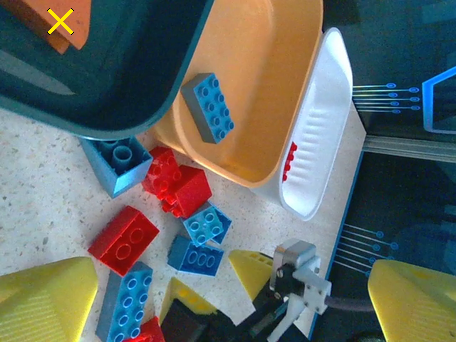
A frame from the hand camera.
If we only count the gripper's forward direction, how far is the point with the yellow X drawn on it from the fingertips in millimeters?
102
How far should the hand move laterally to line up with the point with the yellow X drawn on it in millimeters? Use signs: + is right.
-95
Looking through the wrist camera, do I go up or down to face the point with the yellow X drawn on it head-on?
up
